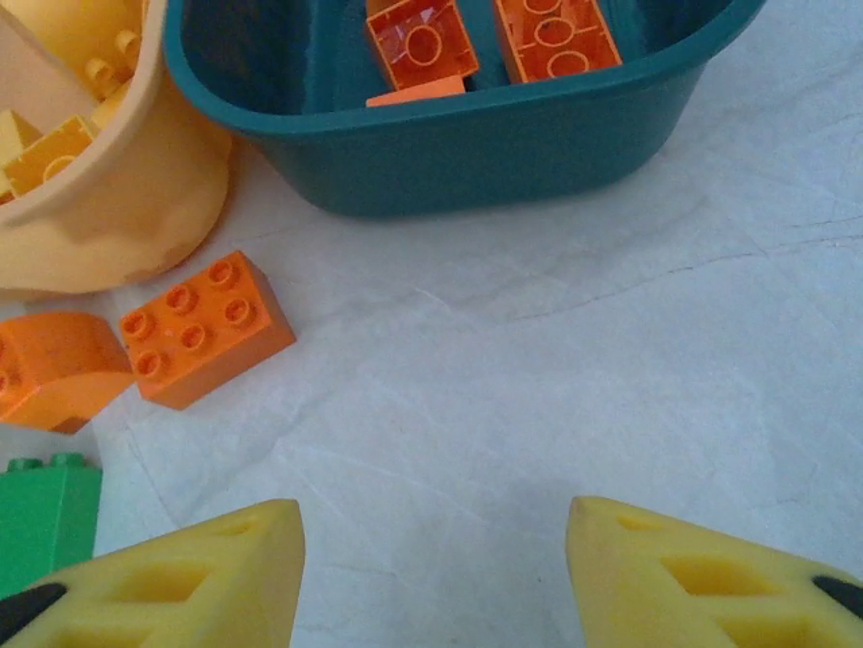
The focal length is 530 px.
1. Relative to my fingertips, how far to the side is the green brick located at (47, 520)? A rough figure will do.
Just about 5 inches left.
2. What is the depth gap between the gripper fingertips and the green brick located at (47, 520), along the approach direction only? A rough figure will do.
That'd be 2 inches.
